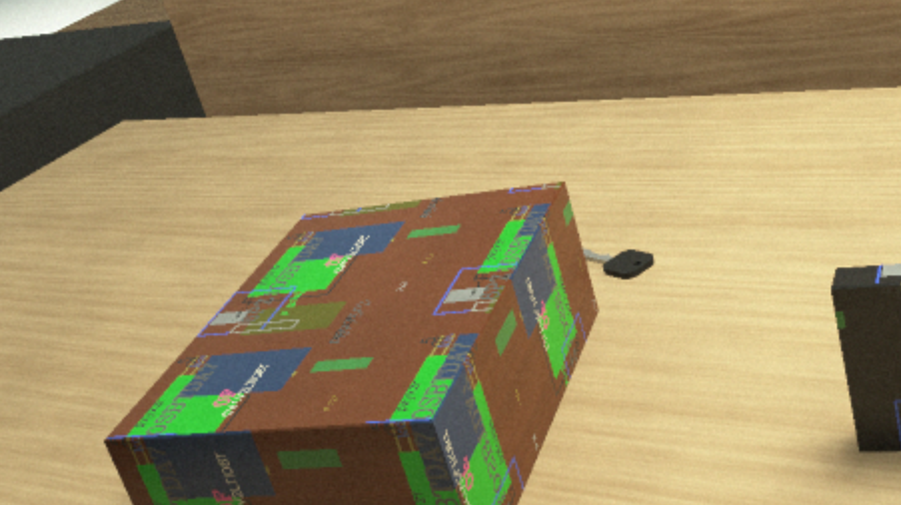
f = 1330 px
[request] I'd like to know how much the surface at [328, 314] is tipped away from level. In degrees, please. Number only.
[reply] 0
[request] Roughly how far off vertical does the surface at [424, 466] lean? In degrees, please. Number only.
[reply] 0
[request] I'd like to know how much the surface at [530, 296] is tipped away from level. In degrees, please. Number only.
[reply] 90
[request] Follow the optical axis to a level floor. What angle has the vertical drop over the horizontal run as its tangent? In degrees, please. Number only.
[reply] 24
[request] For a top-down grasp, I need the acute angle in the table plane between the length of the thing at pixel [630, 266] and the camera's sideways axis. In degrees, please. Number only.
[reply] 50
